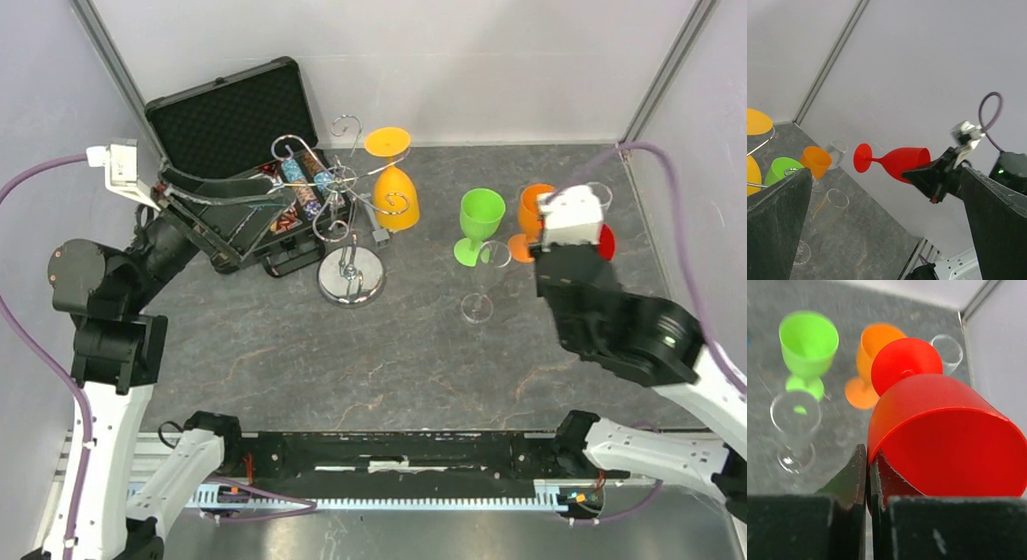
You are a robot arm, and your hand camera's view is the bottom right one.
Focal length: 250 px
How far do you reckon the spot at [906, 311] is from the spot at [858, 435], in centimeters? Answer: 37.5
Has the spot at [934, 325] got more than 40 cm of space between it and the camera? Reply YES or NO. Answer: YES
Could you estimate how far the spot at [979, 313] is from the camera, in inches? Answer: 28.6
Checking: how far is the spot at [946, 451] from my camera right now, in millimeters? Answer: 174
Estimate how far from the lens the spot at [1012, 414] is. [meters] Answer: 0.565
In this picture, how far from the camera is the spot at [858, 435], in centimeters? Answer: 50.1
